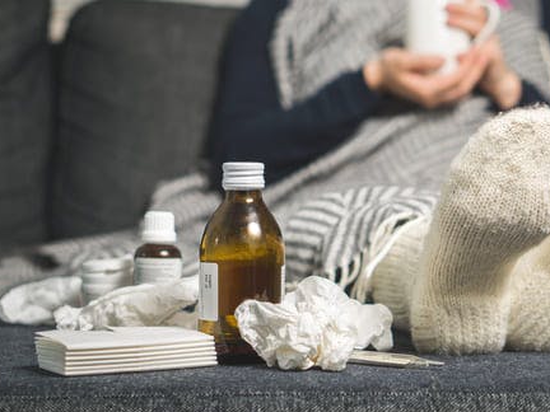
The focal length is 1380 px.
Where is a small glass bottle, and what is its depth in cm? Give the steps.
Pixel: (239, 260)
Endpoints: (227, 361), (250, 163)
Apparent span = sqrt((250 - 227)^2 + (361 - 163)^2) = 199 px
Real span: about 14.6 cm
Depth = focal length * real span / apparent span = 1380 * 14.6 / 199 = 101.2 cm
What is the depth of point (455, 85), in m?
1.466
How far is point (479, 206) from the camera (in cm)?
99.9
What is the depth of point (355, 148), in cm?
153.2
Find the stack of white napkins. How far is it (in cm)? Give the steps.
Pixel: (122, 350)
Endpoints: (36, 352), (213, 347)
Apparent span = sqrt((213 - 36)^2 + (352 - 347)^2) = 177 px
Real span: about 12.4 cm
Depth = focal length * real span / apparent span = 1380 * 12.4 / 177 = 96.7 cm
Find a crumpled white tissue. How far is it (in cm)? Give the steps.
Pixel: (313, 327)
Endpoints: (238, 327), (391, 324)
Apparent span = sqrt((391 - 238)^2 + (327 - 324)^2) = 153 px
Real span: about 11.0 cm
Depth = focal length * real span / apparent span = 1380 * 11.0 / 153 = 99.2 cm
